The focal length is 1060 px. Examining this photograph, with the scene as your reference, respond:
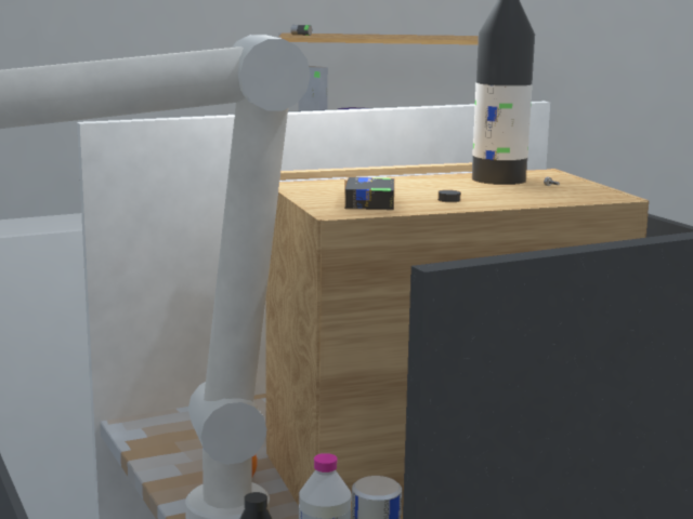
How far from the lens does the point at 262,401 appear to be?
6.555 feet

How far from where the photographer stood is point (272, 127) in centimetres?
140.2

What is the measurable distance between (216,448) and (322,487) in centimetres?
18.6

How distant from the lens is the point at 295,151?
6.385 ft

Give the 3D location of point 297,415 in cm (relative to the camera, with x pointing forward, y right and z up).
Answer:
(157.6, -7.3, -23.3)

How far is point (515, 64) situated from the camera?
1626mm

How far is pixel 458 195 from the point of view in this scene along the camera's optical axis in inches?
60.43

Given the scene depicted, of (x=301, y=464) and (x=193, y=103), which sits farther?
(x=301, y=464)

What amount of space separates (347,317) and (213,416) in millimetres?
230

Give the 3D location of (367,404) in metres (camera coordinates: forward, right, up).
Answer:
(1.498, 0.030, -0.206)

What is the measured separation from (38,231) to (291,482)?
54.87 inches

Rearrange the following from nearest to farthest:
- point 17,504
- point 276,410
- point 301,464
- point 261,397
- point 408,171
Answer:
point 17,504, point 301,464, point 276,410, point 408,171, point 261,397

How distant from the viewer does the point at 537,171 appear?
1.800 m

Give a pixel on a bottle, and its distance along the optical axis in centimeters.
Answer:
(325,492), 136.7 centimeters

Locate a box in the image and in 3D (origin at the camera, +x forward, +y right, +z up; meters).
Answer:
(369, 194), at (1.472, 0.032, 0.091)

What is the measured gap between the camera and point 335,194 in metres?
1.582

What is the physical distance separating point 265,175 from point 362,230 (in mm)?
149

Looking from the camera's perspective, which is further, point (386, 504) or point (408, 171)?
point (408, 171)

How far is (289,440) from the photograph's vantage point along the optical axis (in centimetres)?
162.8
